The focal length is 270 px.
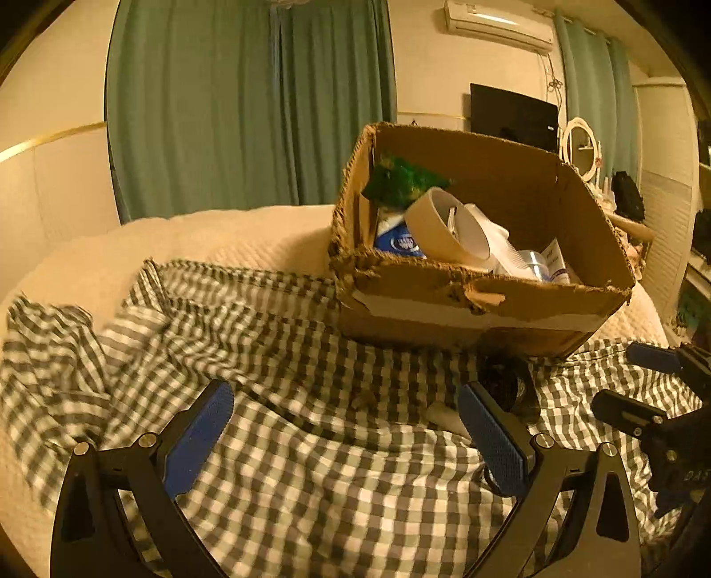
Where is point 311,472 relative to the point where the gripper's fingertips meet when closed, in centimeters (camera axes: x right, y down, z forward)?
(-2.4, 8.7, 4.0)

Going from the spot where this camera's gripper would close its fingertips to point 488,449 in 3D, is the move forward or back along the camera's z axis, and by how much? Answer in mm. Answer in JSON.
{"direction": "back", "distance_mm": 54}

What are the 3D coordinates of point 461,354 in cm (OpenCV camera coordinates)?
(12.1, 5.2, 26.4)

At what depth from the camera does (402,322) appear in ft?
0.707

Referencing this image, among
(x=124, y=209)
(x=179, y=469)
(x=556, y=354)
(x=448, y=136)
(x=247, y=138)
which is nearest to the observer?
(x=179, y=469)

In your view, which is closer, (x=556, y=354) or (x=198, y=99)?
(x=556, y=354)

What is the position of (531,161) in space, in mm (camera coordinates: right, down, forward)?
(244, -188, 261)

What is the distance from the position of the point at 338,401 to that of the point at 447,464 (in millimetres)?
110

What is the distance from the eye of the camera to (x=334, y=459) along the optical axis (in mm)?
185

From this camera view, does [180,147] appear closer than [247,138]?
Yes

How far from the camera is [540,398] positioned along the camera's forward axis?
0.721 feet

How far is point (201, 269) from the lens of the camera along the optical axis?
366mm

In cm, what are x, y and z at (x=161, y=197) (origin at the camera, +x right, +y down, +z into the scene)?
(-81.5, -47.7, 94.8)

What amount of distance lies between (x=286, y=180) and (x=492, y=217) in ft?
6.947

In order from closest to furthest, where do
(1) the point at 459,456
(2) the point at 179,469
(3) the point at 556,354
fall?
1. (2) the point at 179,469
2. (1) the point at 459,456
3. (3) the point at 556,354

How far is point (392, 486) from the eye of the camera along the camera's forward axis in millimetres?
165

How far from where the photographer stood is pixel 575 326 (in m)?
0.176

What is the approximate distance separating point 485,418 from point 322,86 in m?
2.419

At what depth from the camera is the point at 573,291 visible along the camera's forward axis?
0.450 feet

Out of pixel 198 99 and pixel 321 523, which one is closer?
pixel 321 523

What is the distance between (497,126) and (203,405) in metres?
2.215

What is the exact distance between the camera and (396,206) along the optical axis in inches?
9.52

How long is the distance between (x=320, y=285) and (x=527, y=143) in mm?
2114

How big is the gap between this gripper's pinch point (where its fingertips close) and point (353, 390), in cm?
12.7

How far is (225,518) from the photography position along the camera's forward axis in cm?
13.8

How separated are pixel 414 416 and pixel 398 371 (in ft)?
0.174

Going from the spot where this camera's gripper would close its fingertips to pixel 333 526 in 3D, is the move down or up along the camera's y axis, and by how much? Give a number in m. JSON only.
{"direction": "down", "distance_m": 0.113}
